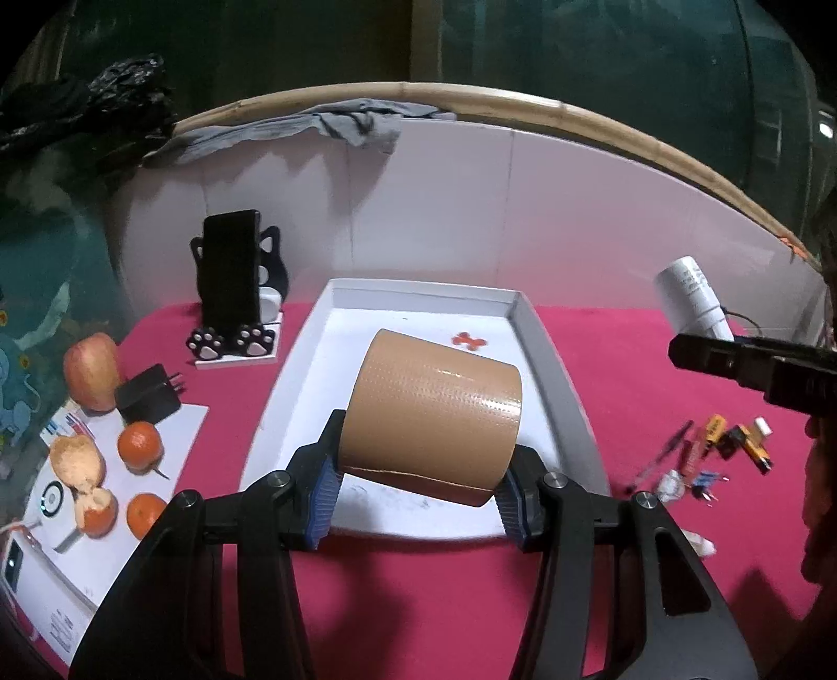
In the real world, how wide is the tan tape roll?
0.047 m
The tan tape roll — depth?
0.084 m
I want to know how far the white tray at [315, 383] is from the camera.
0.307 m
